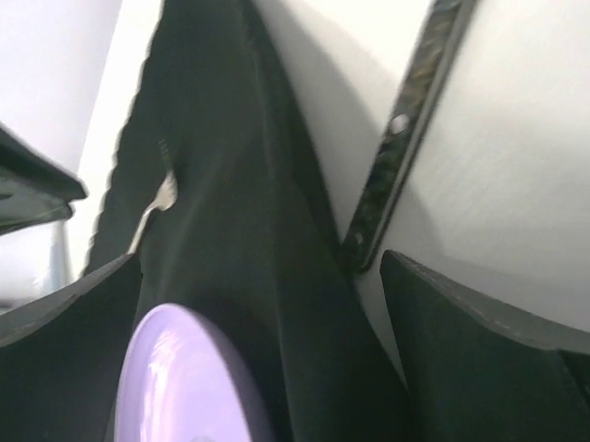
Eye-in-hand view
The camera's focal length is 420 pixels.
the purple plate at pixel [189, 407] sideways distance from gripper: Left 4.5 centimetres.
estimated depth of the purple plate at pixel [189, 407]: 26.2 centimetres.
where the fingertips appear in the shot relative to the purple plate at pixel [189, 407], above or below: Above.
